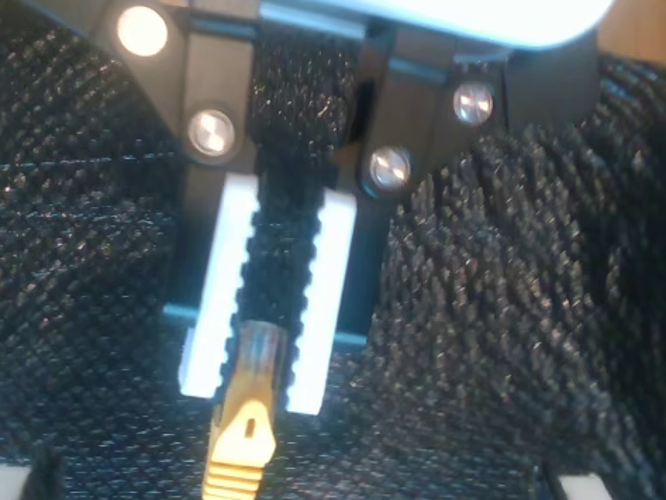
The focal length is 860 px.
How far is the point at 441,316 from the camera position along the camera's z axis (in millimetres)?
508

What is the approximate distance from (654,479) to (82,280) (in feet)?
1.14

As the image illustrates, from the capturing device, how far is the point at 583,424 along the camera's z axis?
19.88 inches

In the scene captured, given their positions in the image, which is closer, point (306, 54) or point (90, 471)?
point (90, 471)

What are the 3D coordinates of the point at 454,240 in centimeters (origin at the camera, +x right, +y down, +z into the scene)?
(7.3, -0.6, 51.8)

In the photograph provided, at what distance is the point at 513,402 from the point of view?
0.50 m

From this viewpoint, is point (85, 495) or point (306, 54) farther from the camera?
point (306, 54)

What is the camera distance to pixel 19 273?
0.48 m

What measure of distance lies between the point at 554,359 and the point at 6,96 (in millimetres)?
357

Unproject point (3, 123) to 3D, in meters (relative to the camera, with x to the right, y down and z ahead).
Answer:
(-0.192, -0.074, 0.499)

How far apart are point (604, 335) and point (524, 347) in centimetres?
5.0

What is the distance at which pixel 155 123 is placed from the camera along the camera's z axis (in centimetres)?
51.0

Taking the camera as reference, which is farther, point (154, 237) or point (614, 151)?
point (614, 151)

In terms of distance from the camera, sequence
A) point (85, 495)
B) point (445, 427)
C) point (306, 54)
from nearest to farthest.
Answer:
point (85, 495) → point (445, 427) → point (306, 54)

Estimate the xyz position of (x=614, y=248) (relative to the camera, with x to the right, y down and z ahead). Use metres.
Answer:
(0.171, -0.001, 0.531)

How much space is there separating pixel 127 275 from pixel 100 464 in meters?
0.11

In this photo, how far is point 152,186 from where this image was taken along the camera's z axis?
501 millimetres

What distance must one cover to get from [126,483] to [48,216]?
15.8cm

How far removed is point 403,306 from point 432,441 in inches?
3.13

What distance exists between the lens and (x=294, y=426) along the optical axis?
19.04 inches

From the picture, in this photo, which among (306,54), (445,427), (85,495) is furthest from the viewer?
(306,54)

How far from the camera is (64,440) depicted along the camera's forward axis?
0.47 metres

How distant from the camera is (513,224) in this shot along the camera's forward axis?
524 mm
